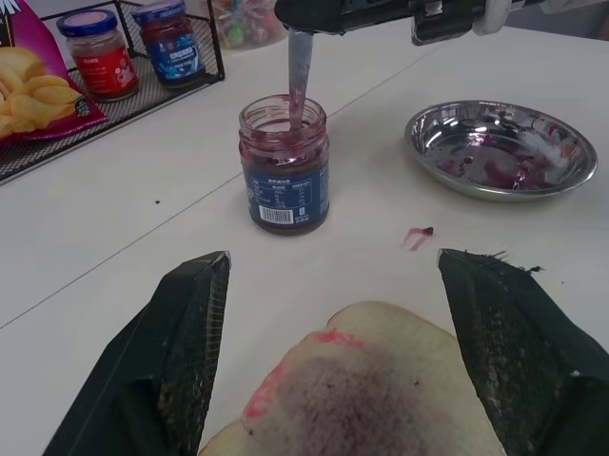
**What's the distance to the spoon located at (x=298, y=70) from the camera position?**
Roughly 22.6cm from the viewpoint.

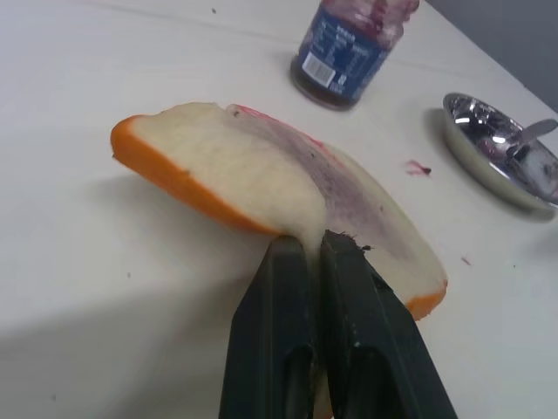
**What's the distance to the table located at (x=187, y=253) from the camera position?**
Roughly 12.4cm from the viewpoint.

